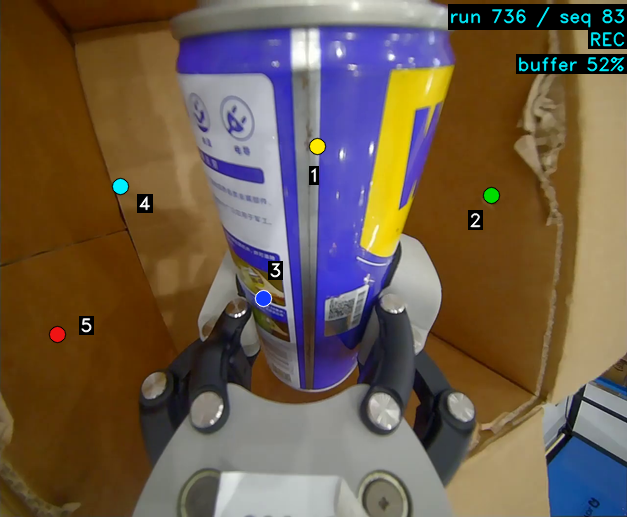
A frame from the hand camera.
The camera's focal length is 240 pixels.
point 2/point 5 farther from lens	point 2
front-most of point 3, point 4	point 3
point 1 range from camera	5.2 cm
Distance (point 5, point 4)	12.6 cm
